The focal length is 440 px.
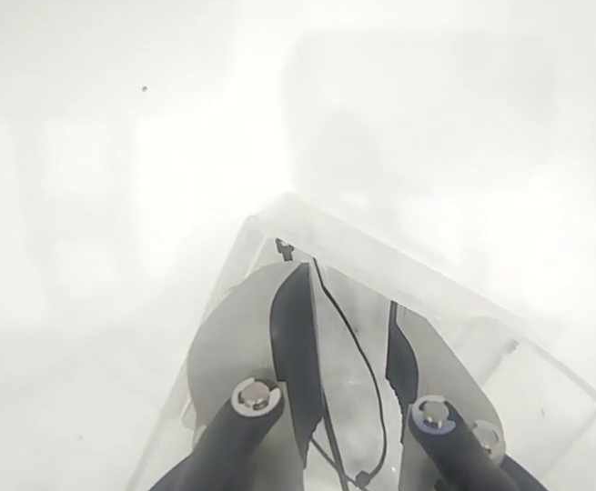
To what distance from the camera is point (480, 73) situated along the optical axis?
11.8cm

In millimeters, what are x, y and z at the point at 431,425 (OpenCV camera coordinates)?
(26, 35, 80)

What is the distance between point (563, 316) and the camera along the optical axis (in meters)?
0.130

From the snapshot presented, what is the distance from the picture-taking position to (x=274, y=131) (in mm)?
128

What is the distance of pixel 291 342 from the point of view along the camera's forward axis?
106 millimetres

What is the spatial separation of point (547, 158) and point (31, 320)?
16.9 cm

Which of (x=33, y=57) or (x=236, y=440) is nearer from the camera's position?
(x=236, y=440)

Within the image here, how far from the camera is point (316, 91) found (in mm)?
124

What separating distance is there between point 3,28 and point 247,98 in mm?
68

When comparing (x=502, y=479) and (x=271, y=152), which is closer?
(x=502, y=479)

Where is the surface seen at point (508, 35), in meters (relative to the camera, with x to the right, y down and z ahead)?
(0.055, -0.055, 0.115)

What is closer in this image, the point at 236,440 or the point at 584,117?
the point at 236,440

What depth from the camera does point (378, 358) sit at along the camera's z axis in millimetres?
140

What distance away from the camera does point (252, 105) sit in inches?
5.00

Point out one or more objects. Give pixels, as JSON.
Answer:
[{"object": "thin black zip tie", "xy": [379, 405]}, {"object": "clear plastic box", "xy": [516, 366]}]

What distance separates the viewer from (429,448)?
0.247 feet

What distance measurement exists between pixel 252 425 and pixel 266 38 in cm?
9.7

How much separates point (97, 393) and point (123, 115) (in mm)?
92
